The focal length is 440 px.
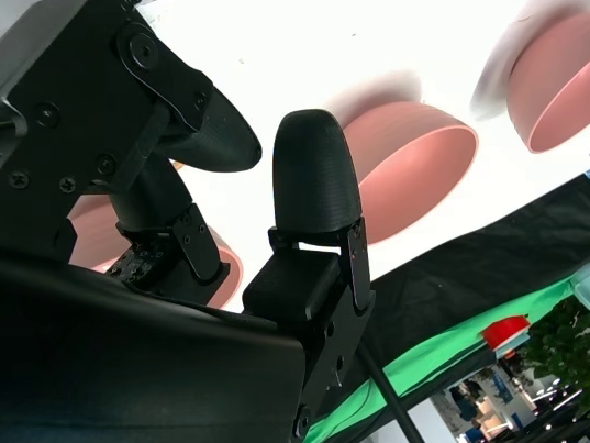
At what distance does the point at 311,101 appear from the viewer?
27.8 centimetres

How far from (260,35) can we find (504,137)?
1.130 feet

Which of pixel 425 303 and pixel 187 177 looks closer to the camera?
pixel 187 177

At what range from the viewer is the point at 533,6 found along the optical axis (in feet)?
1.03

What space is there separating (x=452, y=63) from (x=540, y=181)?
0.44 meters

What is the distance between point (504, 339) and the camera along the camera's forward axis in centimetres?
83.6

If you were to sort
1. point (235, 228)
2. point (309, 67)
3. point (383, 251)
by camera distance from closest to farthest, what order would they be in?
1. point (309, 67)
2. point (235, 228)
3. point (383, 251)

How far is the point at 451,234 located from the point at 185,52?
0.51 metres

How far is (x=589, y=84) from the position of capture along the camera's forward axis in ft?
1.21

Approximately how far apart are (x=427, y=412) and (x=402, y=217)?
6.204 ft

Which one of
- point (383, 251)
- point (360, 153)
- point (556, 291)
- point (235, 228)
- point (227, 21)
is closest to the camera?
point (227, 21)

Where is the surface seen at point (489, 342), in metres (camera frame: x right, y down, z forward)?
(0.398, 0.247, 0.856)

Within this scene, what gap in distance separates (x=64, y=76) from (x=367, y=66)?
0.24 m

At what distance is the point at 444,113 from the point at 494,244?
26.30 inches

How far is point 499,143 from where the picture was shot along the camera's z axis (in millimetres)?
468

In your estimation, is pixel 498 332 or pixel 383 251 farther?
pixel 498 332

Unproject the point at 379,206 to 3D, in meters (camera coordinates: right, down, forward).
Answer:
(0.072, -0.013, 0.368)

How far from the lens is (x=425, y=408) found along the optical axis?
1955 mm

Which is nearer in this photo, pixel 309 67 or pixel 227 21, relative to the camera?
pixel 227 21

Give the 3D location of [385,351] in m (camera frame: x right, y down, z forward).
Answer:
(0.171, 0.246, 0.806)

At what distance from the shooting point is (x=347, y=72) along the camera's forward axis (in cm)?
27.3

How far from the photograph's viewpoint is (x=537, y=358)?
3660 mm

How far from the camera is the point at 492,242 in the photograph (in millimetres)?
867
